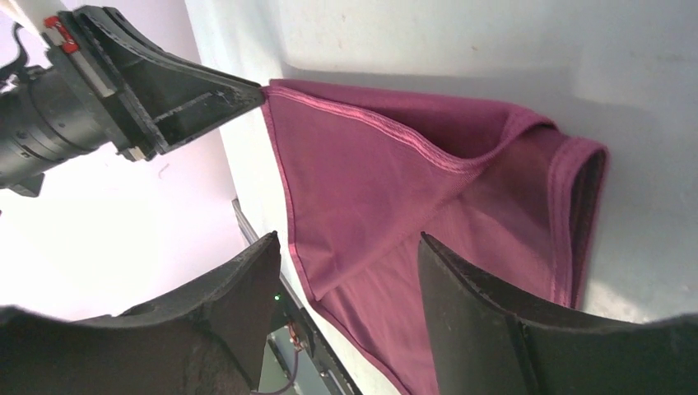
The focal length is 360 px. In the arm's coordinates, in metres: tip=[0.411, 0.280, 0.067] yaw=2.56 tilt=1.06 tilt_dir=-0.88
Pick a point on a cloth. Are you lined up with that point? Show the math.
Cloth: pixel (388, 190)
Going straight down, the gripper lands at: (426, 206)
Error right in the image ≈ -0.032 m
Error up in the image ≈ -0.011 m (as if seen from straight overhead; perspective puts the point's pixel above the landing spot)
Image right, in the arm's axes = (cos(yaw), sin(yaw)) = (cos(2.56), sin(2.56)) = (-0.836, 0.549)
Image up, in the arm's axes = (-sin(yaw), cos(yaw)) = (-0.549, -0.836)
Move = error right × image right + error up × image up = -0.032 × (-0.836, 0.549) + (-0.011) × (-0.549, -0.836) = (0.033, -0.008) m
New position = tip + move = (0.411, 0.280) + (0.033, -0.008) = (0.444, 0.272) m
Distance to move = √(0.033² + (-0.008)²) = 0.034 m
Lined up (within 0.02 m)? 0.034 ≥ 0.02, so no
